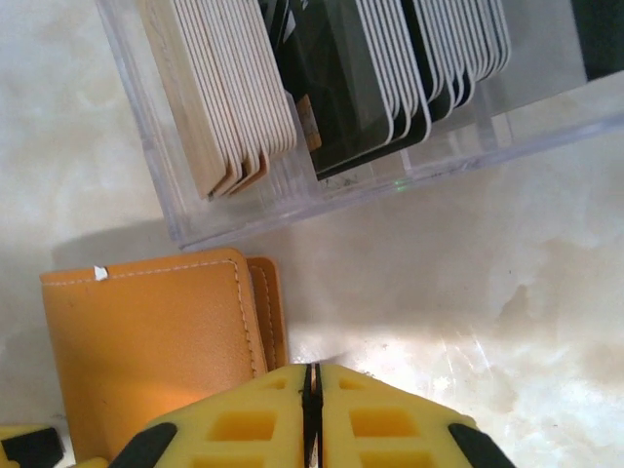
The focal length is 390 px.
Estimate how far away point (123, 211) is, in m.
0.131
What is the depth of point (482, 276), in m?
0.128
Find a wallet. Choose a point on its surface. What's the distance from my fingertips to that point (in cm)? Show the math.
Where the fingertips would meet: at (314, 383), depth ≈ 9.3 cm
Wallet: at (152, 336), depth ≈ 11.4 cm
Ahead = object depth - fingertip depth = 11.4 - 9.3 = 2.1 cm
Right of the fingertips ≈ -4.8 cm
Down from the fingertips ≈ -0.6 cm
Distance = √(ahead² + right² + down²) = √(2.1² + (-4.8)² + (-0.6)²) = 5.3 cm
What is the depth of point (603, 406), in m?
0.131
